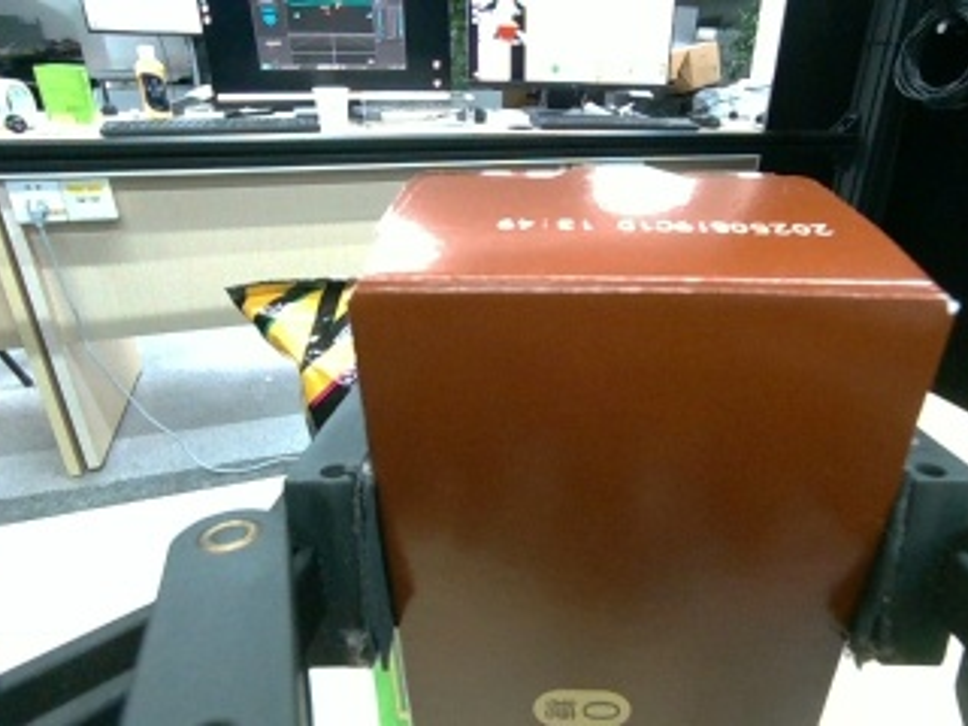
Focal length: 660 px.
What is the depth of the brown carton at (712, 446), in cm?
6.9
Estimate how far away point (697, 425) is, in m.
0.07
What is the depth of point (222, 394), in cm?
188.4
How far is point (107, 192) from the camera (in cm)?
129.3
